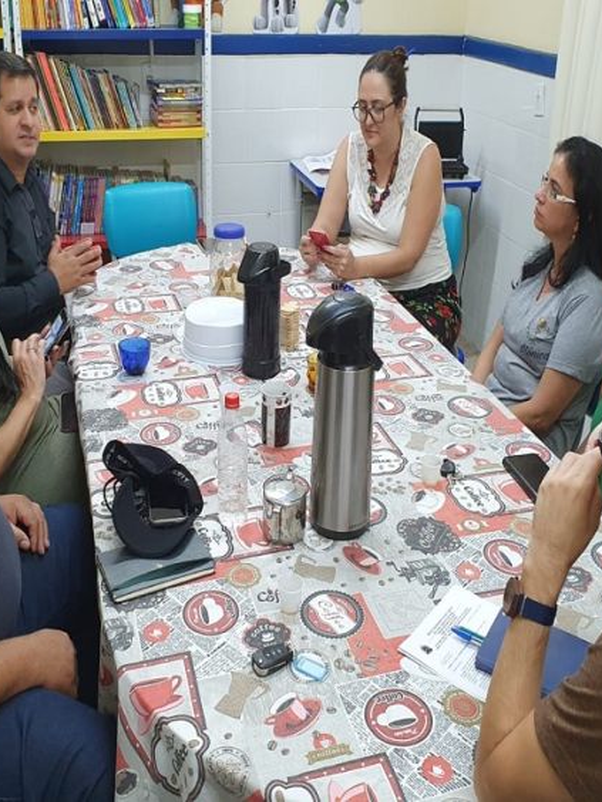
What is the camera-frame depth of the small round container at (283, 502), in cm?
143.6
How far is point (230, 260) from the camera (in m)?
2.545
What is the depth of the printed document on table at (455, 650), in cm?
123.5
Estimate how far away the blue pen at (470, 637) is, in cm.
124.1
